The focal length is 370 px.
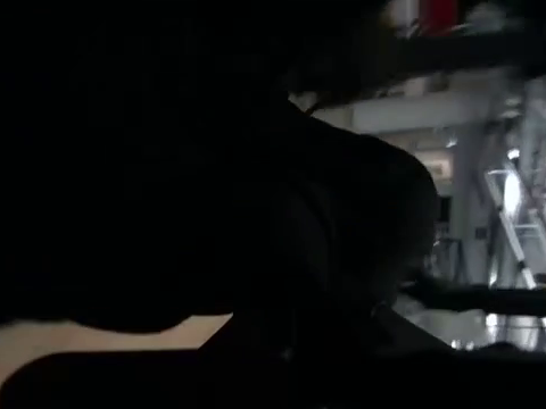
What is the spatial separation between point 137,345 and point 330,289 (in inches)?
8.51

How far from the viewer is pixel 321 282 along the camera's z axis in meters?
0.087

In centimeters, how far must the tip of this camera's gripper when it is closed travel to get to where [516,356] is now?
7.5

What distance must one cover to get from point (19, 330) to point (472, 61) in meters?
0.470

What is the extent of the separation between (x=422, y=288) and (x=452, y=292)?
0.137 feet

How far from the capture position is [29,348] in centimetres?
18.1

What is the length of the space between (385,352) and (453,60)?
43.6 cm

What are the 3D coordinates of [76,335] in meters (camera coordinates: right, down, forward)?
(-0.111, 0.075, 0.206)

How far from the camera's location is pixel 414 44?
1.307 feet

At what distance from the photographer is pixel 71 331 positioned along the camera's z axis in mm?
203

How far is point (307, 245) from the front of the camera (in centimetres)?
12.1

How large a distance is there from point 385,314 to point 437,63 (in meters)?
0.413

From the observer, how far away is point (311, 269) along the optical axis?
0.310 feet

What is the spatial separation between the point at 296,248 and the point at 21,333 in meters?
0.151

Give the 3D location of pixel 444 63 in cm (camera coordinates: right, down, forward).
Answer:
(19.0, -15.7, 40.7)

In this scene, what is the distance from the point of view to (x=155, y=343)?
0.272 metres

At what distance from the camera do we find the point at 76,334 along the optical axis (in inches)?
8.13

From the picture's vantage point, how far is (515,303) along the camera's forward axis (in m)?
0.523

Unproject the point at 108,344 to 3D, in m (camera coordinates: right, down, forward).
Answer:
(-0.103, 0.088, 0.229)
